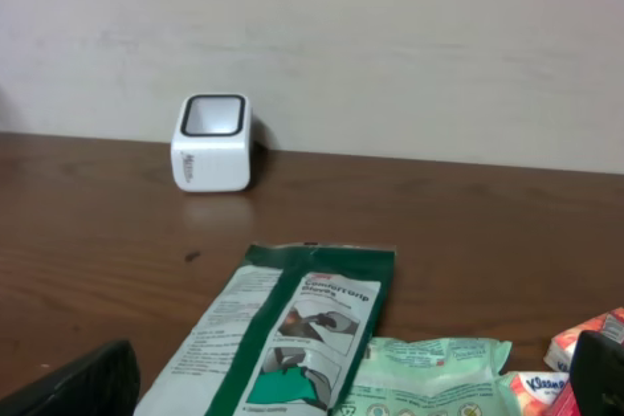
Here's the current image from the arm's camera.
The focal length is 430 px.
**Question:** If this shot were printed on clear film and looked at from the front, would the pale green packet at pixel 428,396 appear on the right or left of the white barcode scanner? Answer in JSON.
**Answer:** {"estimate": "right"}

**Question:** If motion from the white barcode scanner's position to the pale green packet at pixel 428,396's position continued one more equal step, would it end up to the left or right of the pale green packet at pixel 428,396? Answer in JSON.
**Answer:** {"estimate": "right"}

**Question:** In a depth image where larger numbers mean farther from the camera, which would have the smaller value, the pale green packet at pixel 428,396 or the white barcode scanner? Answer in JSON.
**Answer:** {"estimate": "the pale green packet"}

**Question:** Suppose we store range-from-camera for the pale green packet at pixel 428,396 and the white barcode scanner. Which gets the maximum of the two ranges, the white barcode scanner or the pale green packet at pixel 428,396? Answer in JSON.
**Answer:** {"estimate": "the white barcode scanner"}

